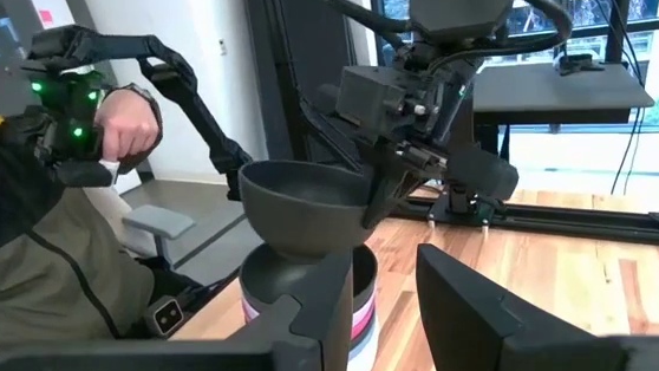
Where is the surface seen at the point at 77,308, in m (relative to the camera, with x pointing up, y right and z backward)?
(-0.276, -0.561, -0.873)

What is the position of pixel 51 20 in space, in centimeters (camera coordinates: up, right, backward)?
(137.1, -231.1, -333.5)

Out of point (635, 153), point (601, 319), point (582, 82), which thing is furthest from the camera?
point (635, 153)

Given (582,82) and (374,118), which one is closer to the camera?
(374,118)

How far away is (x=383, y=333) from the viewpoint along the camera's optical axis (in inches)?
21.27

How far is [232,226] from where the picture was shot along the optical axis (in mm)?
2889

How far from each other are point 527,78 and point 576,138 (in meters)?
2.346

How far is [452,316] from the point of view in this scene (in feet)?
0.244

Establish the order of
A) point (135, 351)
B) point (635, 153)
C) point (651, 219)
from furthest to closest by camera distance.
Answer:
1. point (635, 153)
2. point (651, 219)
3. point (135, 351)

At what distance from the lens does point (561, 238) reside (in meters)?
0.669

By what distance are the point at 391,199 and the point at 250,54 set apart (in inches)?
136.06

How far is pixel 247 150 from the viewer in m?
3.599

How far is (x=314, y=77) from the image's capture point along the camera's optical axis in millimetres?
3496

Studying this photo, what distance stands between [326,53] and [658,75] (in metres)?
2.711

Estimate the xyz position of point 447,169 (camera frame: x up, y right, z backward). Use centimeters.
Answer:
(1.3, 9.5, -30.3)

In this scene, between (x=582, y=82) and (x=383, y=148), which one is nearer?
(x=383, y=148)

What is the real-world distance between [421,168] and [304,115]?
1.908 ft

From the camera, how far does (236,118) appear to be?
3456mm

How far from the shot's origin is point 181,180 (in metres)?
3.960

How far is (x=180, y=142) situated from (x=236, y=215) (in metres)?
1.165

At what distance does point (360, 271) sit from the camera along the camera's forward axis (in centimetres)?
44.3

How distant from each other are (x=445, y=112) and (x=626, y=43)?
4.441 ft
